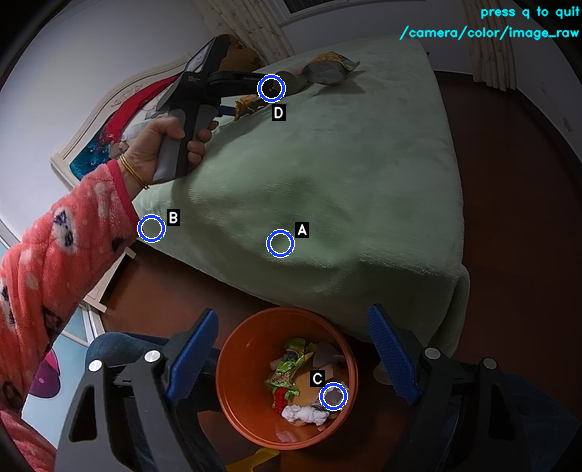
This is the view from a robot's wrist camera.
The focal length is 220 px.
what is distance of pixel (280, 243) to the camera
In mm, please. ~201 mm
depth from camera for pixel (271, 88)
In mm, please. ~257 mm
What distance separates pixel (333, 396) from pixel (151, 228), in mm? ~519 mm
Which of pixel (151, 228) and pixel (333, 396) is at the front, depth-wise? Pixel (333, 396)
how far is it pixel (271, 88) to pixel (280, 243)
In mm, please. ~237 mm
